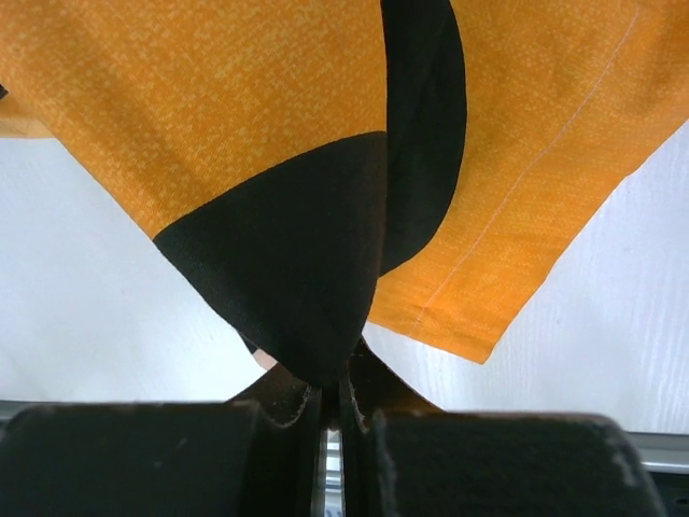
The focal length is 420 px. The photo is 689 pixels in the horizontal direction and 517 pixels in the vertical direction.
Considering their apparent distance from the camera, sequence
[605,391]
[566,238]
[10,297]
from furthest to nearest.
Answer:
[10,297] > [605,391] > [566,238]

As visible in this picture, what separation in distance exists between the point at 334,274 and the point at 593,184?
139mm

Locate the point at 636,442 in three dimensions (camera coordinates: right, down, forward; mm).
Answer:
(181, 112, 259)

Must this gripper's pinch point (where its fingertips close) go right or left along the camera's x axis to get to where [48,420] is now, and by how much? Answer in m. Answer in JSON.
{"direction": "left", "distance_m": 0.020}

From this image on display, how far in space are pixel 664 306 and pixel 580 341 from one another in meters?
0.042

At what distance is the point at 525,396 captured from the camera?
0.840ft

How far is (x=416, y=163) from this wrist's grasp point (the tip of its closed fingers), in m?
0.072

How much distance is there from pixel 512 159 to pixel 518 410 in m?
0.168

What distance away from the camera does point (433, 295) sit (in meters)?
0.225

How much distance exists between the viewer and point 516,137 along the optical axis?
0.555 feet

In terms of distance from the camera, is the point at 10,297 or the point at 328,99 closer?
the point at 328,99

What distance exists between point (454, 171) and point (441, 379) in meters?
0.141

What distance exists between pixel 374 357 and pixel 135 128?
7.4cm

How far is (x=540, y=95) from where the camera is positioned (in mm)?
158

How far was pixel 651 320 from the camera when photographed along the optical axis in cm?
20.7

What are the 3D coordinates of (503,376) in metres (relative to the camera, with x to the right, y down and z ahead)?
(0.095, 0.068, 0.251)

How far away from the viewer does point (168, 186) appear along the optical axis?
0.087 metres

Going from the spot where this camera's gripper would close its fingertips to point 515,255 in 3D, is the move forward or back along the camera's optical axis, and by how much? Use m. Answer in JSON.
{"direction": "forward", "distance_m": 0.052}

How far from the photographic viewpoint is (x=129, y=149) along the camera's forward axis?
8.8cm

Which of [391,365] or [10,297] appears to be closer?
[391,365]

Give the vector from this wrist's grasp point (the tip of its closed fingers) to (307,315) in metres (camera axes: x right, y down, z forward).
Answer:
(-0.004, -0.009, -0.061)

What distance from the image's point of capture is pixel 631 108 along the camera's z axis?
0.153 m

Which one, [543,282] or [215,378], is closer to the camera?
[543,282]

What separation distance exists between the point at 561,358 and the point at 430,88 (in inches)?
6.53

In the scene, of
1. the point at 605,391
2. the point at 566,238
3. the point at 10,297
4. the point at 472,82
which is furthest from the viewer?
the point at 10,297

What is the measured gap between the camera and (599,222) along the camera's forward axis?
0.185m

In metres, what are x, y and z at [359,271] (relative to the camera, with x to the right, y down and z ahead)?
(0.003, 0.002, 0.094)
